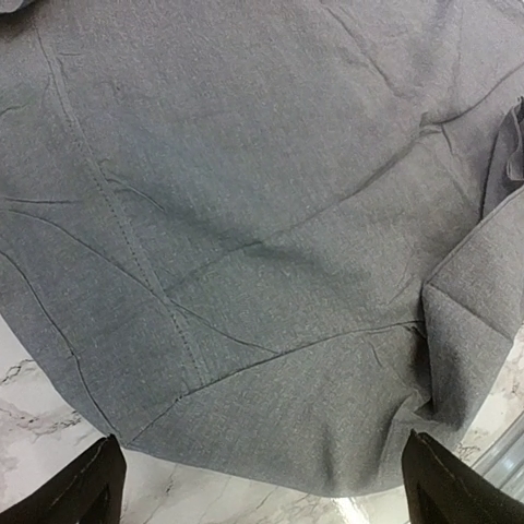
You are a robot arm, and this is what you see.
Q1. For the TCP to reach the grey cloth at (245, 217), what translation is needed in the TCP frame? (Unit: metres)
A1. 0.009 m left, 0.031 m up, 0.125 m forward

